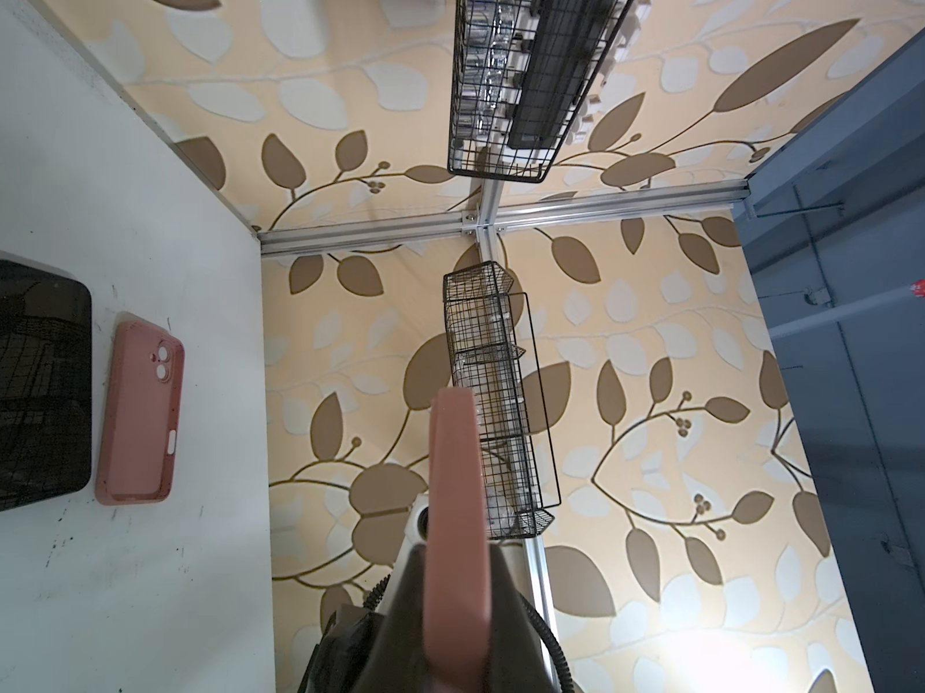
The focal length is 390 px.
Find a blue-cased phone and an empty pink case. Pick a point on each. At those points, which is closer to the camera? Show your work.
Blue-cased phone: pixel (32, 384), depth ≈ 26.0 cm
Empty pink case: pixel (140, 413), depth ≈ 35.3 cm
Comparison: 26.0 < 35.3
Closer to the camera: blue-cased phone
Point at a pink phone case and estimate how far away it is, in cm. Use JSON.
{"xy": [455, 480], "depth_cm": 7.8}
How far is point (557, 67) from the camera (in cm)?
26.0
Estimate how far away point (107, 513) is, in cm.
31.2
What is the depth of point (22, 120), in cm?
28.0
